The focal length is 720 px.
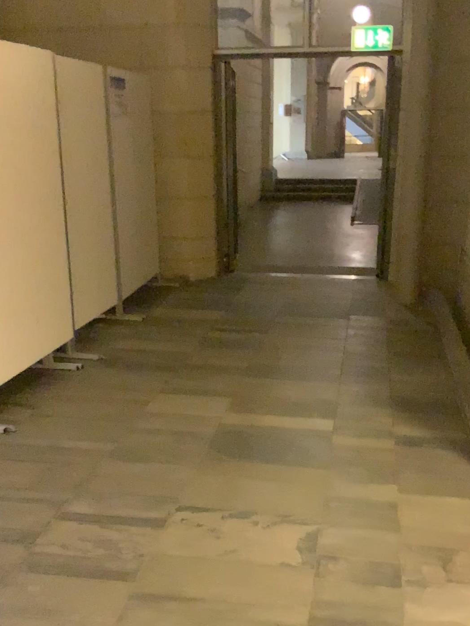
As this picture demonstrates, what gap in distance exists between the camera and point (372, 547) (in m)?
2.61

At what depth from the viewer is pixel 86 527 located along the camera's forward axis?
109 inches

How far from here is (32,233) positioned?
423 cm

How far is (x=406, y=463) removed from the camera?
10.8ft

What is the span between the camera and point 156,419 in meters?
3.78

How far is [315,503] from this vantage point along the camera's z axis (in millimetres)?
2930

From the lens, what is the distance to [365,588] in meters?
2.37

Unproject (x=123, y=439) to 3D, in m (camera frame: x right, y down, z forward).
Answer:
(-0.56, 0.63, 3.54)

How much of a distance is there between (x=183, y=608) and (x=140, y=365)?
8.08 ft

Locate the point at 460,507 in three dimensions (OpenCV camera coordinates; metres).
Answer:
(0.92, 0.79, 2.89)

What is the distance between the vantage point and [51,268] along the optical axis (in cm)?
454

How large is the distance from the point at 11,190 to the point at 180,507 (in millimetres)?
2072

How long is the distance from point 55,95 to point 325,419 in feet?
8.44

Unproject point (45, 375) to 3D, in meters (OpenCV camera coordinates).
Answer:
(-1.17, 0.39, 4.43)

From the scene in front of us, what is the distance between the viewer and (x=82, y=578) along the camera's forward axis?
8.02ft
